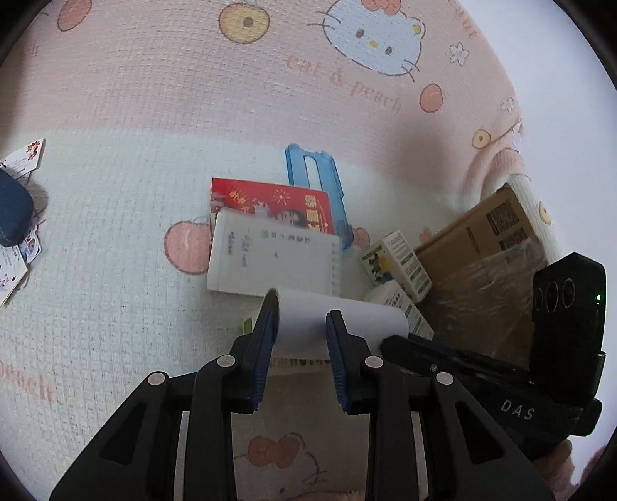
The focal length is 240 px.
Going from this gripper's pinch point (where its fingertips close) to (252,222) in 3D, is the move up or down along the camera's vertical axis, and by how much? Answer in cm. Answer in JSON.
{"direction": "up", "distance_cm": 6.9}

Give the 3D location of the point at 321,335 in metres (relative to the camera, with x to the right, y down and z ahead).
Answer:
(0.008, 0.043, 0.127)

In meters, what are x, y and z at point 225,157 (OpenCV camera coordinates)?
(-0.099, -0.123, 0.259)

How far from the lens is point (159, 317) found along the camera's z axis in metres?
0.160

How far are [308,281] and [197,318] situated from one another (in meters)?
0.111

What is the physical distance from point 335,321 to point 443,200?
56.5 cm

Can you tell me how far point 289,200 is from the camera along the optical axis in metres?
0.264

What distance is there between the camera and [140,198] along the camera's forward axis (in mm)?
187

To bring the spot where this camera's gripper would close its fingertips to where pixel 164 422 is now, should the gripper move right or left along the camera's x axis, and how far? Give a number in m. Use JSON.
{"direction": "left", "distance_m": 0.042}

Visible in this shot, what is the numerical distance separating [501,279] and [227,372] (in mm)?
264

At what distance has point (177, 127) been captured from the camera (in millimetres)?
235

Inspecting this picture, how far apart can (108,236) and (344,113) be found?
363mm

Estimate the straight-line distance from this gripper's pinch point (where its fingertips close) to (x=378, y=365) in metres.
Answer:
0.062

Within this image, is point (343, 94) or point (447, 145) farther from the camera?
point (447, 145)

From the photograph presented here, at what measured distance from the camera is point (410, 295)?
25.6cm

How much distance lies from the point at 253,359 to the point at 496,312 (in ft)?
0.826

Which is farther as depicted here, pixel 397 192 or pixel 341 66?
pixel 397 192

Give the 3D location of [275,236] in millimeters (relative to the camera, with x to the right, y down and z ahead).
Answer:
(-31, -21, 230)

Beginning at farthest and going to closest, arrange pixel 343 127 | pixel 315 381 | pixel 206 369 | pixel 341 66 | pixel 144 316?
pixel 343 127 → pixel 341 66 → pixel 315 381 → pixel 144 316 → pixel 206 369

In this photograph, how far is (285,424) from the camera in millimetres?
171

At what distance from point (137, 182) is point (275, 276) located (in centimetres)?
17.6

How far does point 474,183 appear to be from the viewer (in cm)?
49.3

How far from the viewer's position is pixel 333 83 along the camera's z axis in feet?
0.937

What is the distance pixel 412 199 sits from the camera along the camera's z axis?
17.34 inches

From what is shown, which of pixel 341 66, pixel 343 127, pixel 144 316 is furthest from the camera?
pixel 343 127

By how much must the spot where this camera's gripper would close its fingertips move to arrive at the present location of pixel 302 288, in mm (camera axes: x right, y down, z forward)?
(-4, -6, 97)
